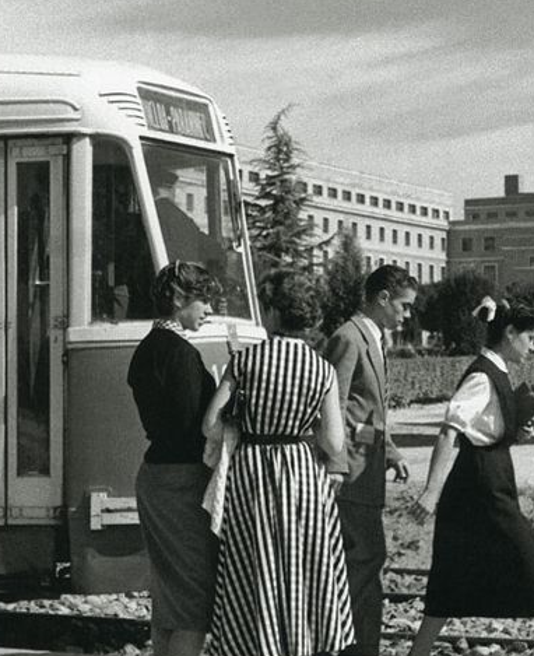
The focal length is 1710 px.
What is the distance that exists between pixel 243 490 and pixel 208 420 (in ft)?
1.08

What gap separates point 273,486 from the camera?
699 cm

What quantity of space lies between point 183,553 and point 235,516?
0.90 feet

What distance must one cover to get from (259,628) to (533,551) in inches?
68.9

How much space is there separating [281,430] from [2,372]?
11.3 feet

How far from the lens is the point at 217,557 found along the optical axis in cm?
713

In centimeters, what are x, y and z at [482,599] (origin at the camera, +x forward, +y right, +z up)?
(807, 102, -128)

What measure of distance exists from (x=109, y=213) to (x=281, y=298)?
9.25 ft

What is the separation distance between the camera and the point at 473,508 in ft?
26.7

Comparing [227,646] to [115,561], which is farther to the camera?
[115,561]

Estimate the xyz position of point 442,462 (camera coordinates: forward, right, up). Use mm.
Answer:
(7975, 819, -626)

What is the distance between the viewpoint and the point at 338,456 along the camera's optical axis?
23.6 feet

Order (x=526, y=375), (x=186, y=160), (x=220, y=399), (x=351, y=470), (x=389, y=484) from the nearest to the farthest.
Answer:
(x=220, y=399) < (x=351, y=470) < (x=186, y=160) < (x=389, y=484) < (x=526, y=375)

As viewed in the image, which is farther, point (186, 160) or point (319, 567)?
point (186, 160)

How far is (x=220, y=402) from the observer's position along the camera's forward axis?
6.92 metres

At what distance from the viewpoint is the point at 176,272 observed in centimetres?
705

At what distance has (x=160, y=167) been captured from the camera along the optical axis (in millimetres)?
10406

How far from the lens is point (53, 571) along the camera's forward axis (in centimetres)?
995

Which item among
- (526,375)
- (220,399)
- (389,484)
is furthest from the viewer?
(526,375)

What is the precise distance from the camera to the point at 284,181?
4545 cm

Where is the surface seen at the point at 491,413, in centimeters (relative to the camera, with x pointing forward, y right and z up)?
(810, 106, -40)

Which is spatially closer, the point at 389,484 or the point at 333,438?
the point at 333,438

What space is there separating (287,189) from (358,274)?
30.0 meters
